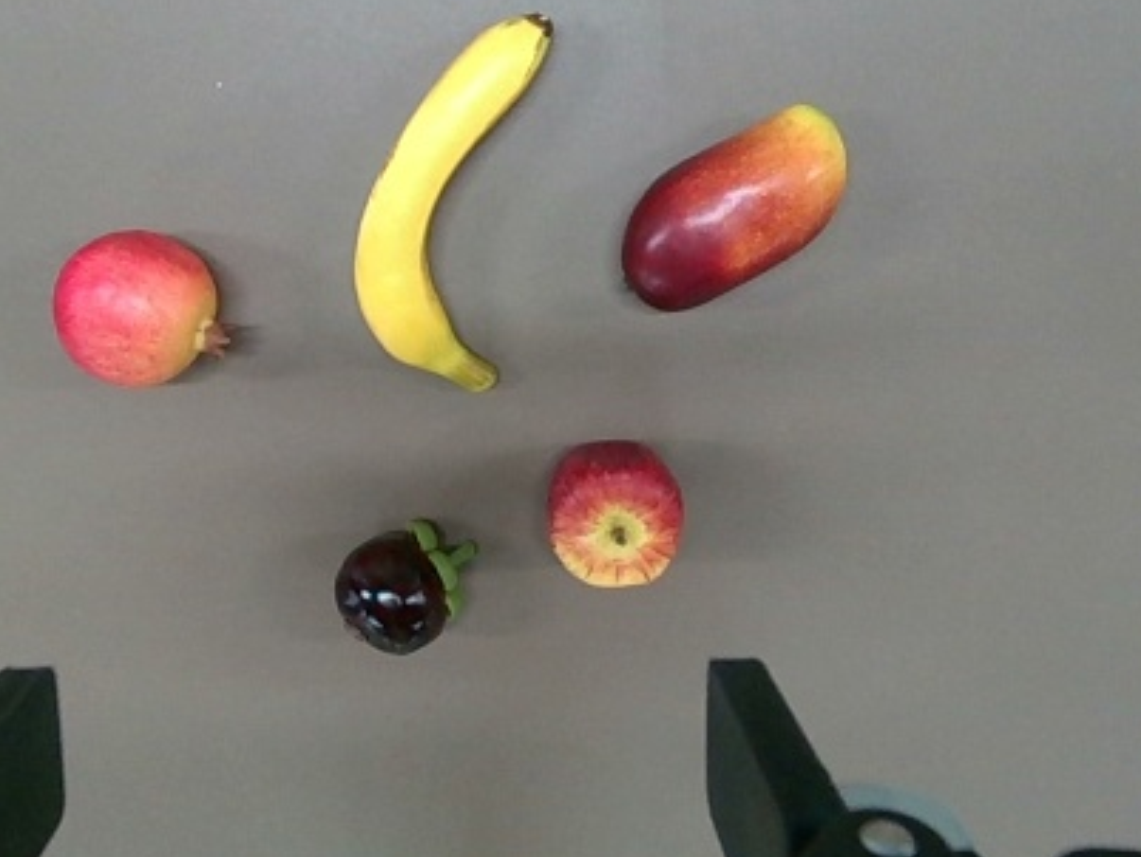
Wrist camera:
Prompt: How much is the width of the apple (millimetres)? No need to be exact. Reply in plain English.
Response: The apple is approximately 64 mm in width.

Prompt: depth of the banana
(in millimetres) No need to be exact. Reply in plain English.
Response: Along the camera's viewing axis, the banana is 529 mm out.

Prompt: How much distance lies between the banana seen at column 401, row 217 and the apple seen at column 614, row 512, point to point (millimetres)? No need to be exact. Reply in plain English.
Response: The straight-line distance between the banana and the apple is 174 mm.

